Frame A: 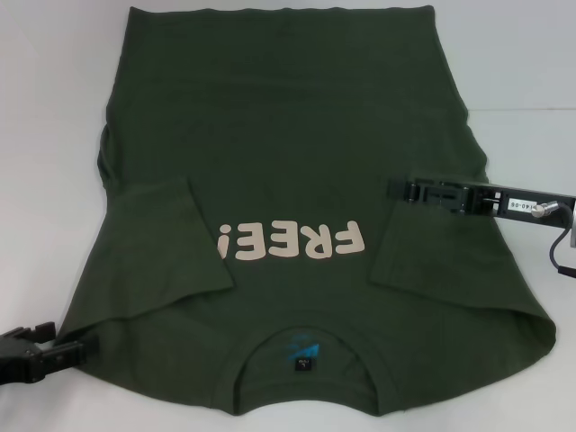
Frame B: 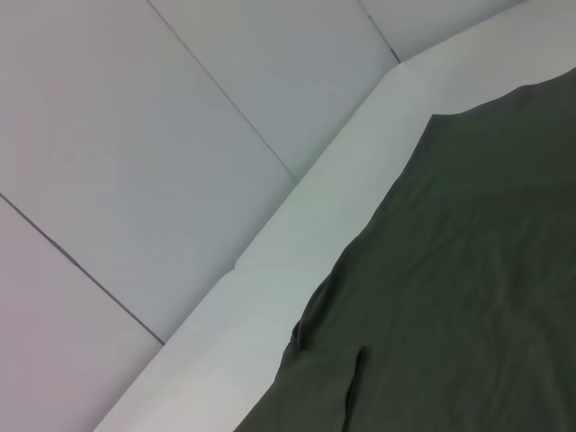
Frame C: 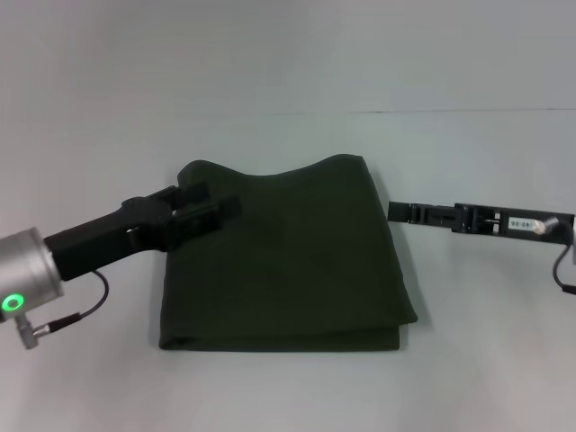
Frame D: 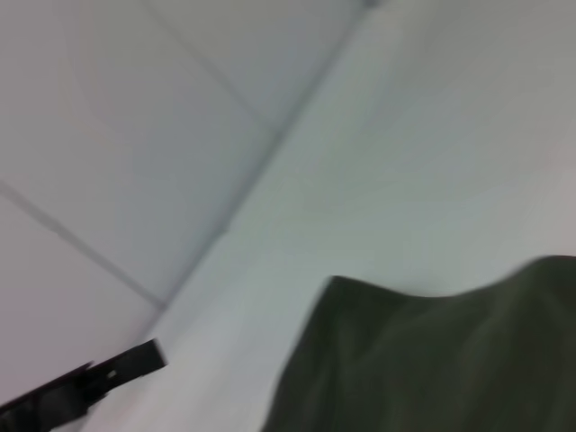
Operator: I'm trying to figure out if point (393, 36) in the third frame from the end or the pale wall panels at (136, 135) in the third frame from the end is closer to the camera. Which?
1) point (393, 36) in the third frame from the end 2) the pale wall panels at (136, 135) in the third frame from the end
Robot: 2) the pale wall panels at (136, 135) in the third frame from the end
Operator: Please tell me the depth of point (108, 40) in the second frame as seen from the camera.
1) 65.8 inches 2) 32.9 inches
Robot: 2) 32.9 inches
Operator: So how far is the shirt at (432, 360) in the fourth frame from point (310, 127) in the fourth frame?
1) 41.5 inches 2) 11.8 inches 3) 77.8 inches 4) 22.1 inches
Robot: 4) 22.1 inches
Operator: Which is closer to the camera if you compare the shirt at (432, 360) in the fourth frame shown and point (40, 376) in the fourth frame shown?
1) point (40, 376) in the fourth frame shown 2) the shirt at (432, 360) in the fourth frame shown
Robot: 2) the shirt at (432, 360) in the fourth frame shown
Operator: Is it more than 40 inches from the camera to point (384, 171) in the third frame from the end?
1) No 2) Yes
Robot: 1) No
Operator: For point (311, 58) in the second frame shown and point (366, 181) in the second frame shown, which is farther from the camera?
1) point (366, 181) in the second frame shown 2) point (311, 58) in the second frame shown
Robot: 2) point (311, 58) in the second frame shown
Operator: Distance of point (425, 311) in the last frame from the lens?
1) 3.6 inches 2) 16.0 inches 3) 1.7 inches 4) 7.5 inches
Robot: 2) 16.0 inches
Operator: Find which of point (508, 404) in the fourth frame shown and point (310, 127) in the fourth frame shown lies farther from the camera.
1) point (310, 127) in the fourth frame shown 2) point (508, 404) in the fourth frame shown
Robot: 1) point (310, 127) in the fourth frame shown
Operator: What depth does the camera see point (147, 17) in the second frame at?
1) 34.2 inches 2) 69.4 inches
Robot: 1) 34.2 inches
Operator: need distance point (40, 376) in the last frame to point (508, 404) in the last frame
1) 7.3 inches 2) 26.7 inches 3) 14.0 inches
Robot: 2) 26.7 inches
